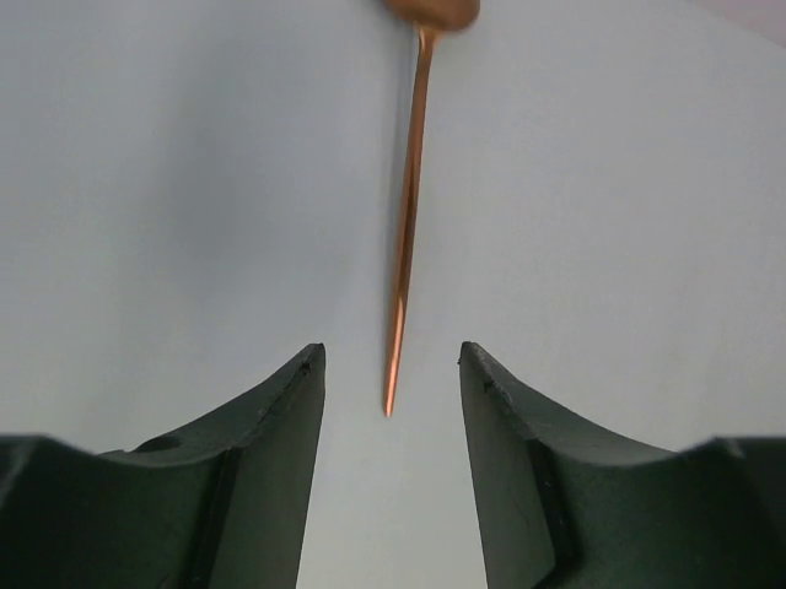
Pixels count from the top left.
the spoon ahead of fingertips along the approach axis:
5.2 inches.
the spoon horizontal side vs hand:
Right.
